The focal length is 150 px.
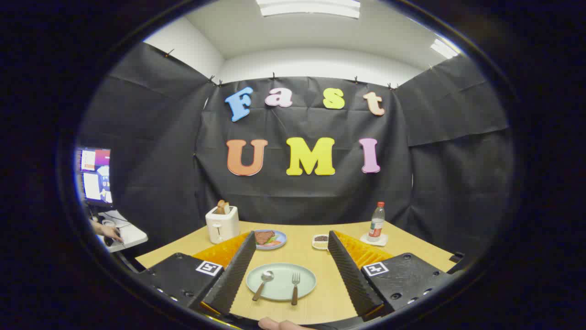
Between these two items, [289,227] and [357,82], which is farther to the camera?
[357,82]

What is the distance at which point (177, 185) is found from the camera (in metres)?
0.75

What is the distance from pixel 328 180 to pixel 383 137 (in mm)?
628

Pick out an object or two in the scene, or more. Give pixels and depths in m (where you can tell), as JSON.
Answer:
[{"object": "spoon", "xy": [265, 278]}, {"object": "plate", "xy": [306, 272], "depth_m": 0.347}]

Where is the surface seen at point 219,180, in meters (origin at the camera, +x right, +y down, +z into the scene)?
(-0.574, 0.097, 0.991)

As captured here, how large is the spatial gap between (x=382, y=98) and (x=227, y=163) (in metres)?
1.53

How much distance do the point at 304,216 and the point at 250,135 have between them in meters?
0.80

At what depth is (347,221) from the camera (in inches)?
41.07

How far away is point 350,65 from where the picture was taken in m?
1.13

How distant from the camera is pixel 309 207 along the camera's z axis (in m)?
1.04

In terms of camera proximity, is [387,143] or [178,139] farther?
[387,143]

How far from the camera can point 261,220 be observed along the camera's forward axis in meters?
1.02

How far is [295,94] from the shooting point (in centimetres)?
111.3

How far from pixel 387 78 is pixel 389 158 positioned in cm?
110.2

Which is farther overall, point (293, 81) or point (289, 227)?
point (293, 81)

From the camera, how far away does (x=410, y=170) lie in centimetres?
97.4

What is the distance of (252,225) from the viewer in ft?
2.68

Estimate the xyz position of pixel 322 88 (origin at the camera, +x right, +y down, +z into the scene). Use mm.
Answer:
(226, -821, 1118)
